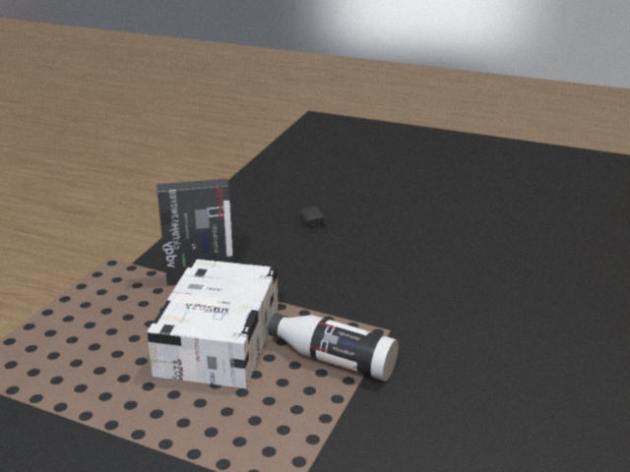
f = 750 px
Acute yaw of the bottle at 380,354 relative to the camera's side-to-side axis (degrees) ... 26
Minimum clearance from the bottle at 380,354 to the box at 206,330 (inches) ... 0.3
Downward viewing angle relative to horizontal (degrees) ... 29
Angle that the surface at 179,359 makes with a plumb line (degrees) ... 0
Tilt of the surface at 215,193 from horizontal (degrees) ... 90
